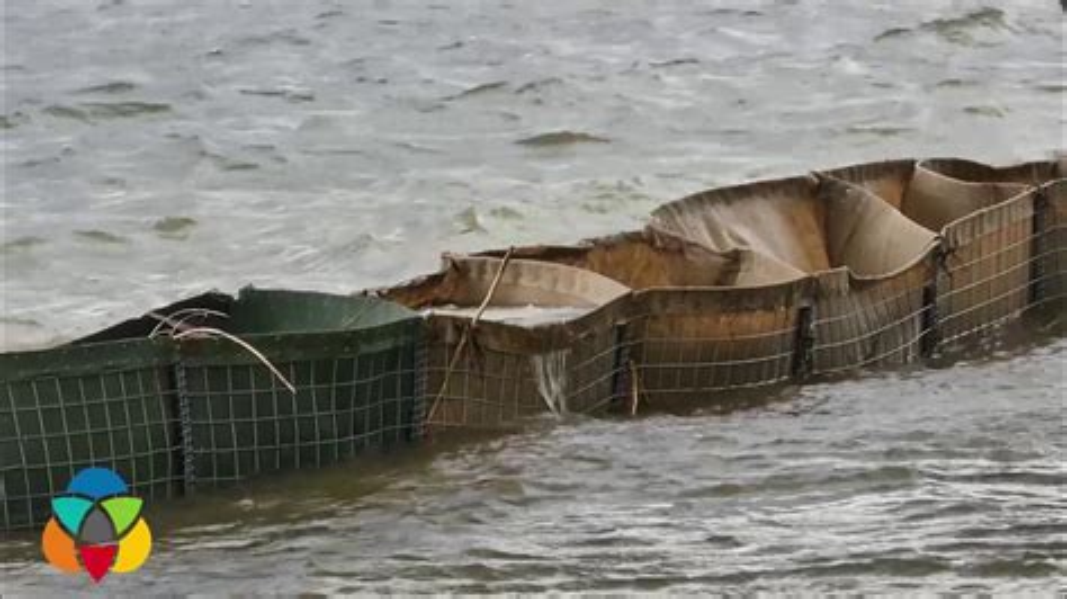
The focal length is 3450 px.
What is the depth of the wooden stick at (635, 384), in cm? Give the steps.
Opposite edges: (634, 361), (635, 415)
Physical size ≈ 32.1 cm
Size in pixels = √((635 − 634)² + (415 − 361)²) = 54 px
Depth = focal length × physical size / size in pixels = 3450 × 32.1 / 54 = 2050.8 cm
